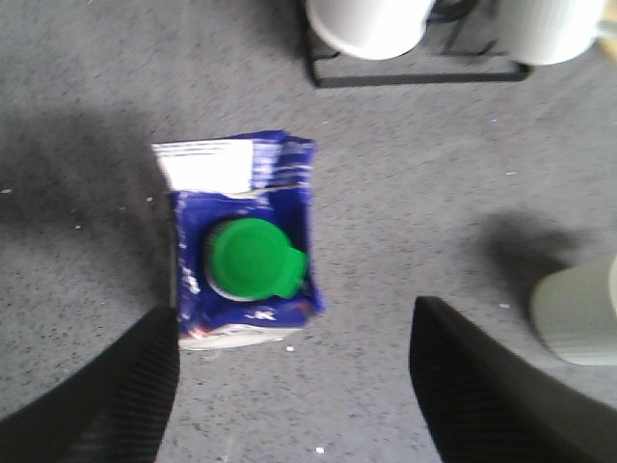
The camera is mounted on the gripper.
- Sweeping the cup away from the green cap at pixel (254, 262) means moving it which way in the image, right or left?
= right
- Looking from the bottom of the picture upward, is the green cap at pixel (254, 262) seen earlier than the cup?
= yes
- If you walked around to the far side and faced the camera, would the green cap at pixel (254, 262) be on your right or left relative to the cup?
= right
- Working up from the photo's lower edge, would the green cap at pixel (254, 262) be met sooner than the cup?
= yes
